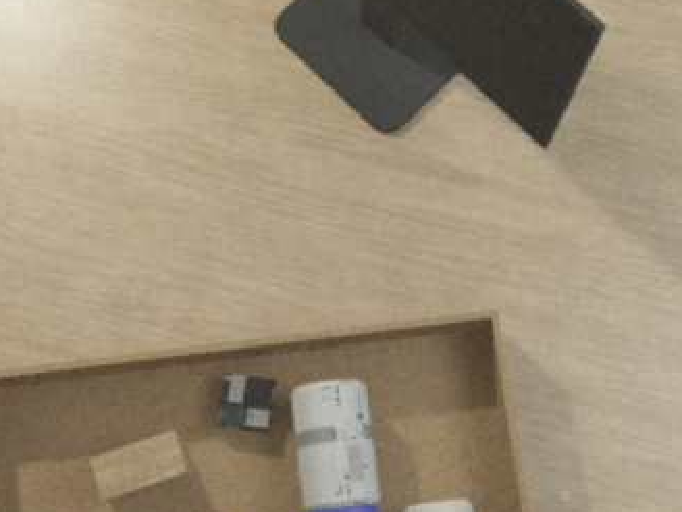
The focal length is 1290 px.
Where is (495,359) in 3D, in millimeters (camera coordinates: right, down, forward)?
(179, 118, 1498)

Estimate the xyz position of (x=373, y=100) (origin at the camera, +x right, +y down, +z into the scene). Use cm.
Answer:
(4.1, -19.6, 161.9)

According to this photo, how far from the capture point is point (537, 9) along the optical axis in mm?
1191

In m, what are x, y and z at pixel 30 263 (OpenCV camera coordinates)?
(-0.382, 0.009, 1.582)

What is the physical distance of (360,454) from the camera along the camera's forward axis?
1.448m

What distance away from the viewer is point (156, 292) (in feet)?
5.162

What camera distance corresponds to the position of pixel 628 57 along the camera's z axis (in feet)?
5.386

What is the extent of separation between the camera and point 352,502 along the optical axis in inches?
56.35

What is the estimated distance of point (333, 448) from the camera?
4.727ft

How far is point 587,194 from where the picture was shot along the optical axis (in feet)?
5.249

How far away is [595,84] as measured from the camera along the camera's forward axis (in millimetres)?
1633

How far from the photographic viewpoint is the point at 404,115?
5.295 ft
